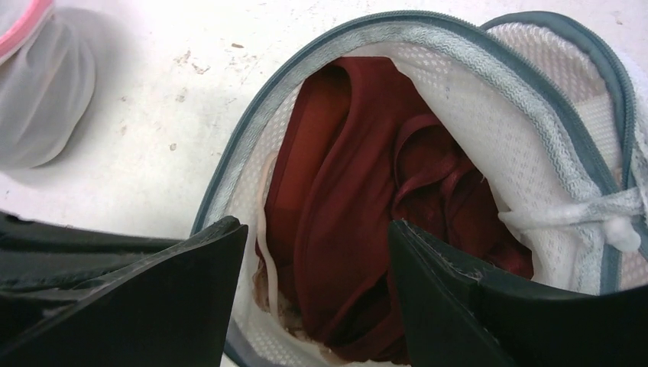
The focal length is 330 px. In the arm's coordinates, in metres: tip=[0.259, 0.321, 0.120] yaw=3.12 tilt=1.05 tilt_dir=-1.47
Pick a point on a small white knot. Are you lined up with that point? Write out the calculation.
Small white knot: pixel (622, 236)
Spot straight below the gripper: (318, 224)
Error right in the image ≈ 0.105 m
Error up in the image ≈ -0.006 m
Image right, in the arm's axes = (cos(yaw), sin(yaw)) = (cos(3.12), sin(3.12)) = (-1.000, 0.022)
Image up, in the arm's axes = (-sin(yaw), cos(yaw)) = (-0.022, -1.000)
Move = error right * image right + error up * image up = 0.105 * (-1.000, 0.022) + (-0.006) * (-0.022, -1.000) = (-0.105, 0.008) m
Target = tip + move = (0.259, 0.321) + (-0.105, 0.008) = (0.154, 0.329) m
Distance to move = sqrt((-0.105)^2 + 0.008^2) = 0.105 m
Lined up (within 0.02 m)? 0.105 >= 0.02, so no
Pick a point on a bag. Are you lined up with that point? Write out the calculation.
Bag: pixel (534, 95)
Spot straight below the gripper: (318, 224)
Error right in the image ≈ 0.082 m
Error up in the image ≈ 0.041 m
Image right, in the arm's axes = (cos(yaw), sin(yaw)) = (cos(3.12), sin(3.12)) = (-1.000, 0.022)
Image up, in the arm's axes = (-sin(yaw), cos(yaw)) = (-0.022, -1.000)
Move = error right * image right + error up * image up = 0.082 * (-1.000, 0.022) + 0.041 * (-0.022, -1.000) = (-0.083, -0.039) m
Target = tip + move = (0.259, 0.321) + (-0.083, -0.039) = (0.176, 0.282) m
Distance to move = sqrt((-0.083)^2 + (-0.039)^2) = 0.092 m
Lined up (within 0.02 m)? 0.092 >= 0.02, so no
